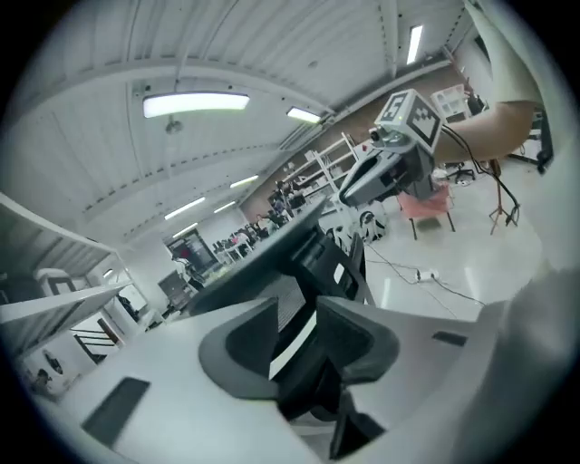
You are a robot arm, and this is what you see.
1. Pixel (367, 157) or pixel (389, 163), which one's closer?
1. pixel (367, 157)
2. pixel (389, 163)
2
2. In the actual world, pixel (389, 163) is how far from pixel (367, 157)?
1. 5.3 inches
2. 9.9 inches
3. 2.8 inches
3
